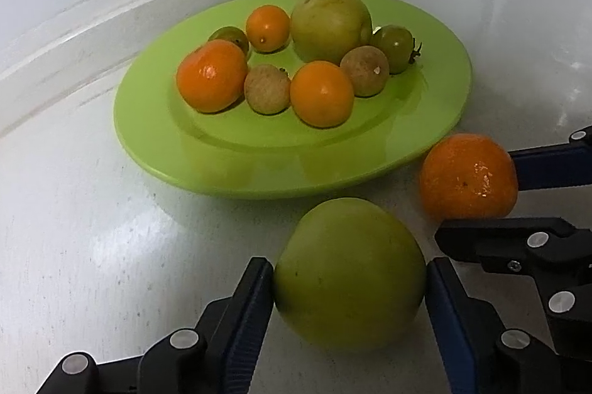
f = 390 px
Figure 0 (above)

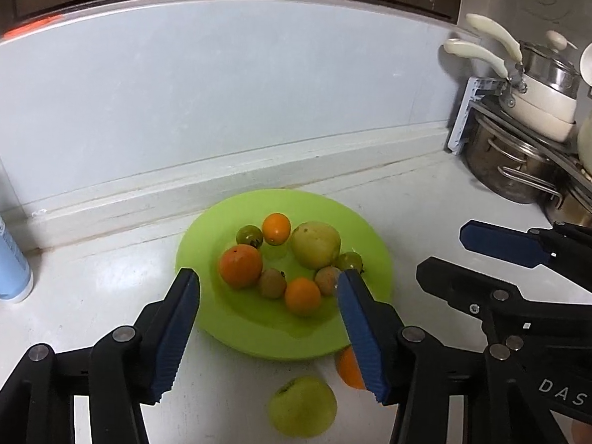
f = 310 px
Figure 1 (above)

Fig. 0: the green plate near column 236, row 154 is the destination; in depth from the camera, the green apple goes farther
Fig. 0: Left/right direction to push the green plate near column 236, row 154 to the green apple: right.
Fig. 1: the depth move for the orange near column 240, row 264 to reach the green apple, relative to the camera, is closer
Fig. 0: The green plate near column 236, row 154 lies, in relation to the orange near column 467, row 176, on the left side of it in the image.
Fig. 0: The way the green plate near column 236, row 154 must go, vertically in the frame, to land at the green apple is down.
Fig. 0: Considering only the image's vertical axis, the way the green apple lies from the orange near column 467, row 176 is down.
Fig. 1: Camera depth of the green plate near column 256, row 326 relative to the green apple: farther.
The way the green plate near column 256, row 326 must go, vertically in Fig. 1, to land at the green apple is down.
